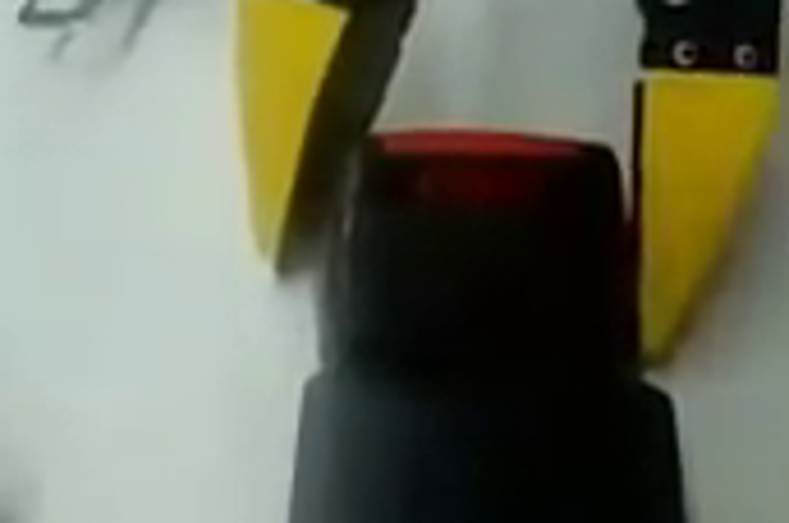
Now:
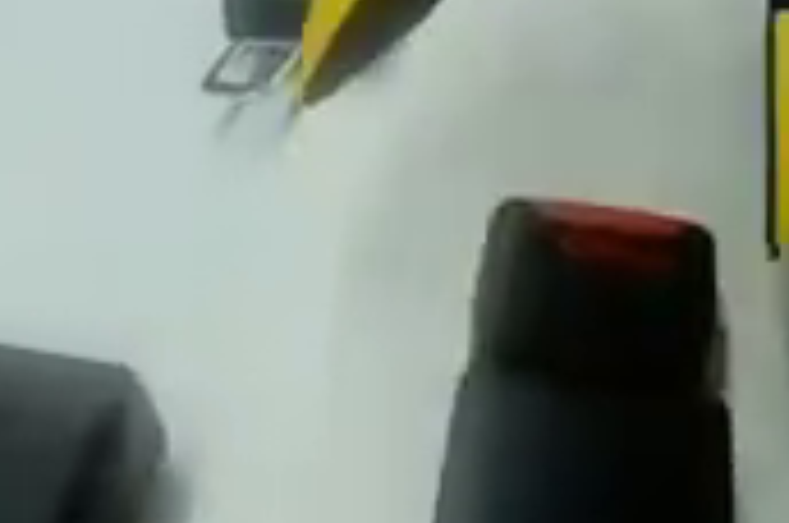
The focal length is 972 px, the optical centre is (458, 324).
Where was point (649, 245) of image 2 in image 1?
[532, 177]
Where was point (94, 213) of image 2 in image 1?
out of view
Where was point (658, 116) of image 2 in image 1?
[557, 6]
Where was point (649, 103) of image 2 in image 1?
out of view
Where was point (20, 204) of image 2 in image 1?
out of view
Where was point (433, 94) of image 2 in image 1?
hidden
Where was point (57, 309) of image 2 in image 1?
out of view
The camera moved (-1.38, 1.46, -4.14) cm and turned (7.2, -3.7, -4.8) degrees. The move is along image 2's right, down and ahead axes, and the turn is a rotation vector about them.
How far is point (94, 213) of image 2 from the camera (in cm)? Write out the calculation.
In image 1: out of view, so can't triangulate
Depth ≈ 24.3 cm
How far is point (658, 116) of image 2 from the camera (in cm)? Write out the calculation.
In image 1: (557, 6)
Lens distortion: too large to triangulate
Depth ≈ 28.0 cm
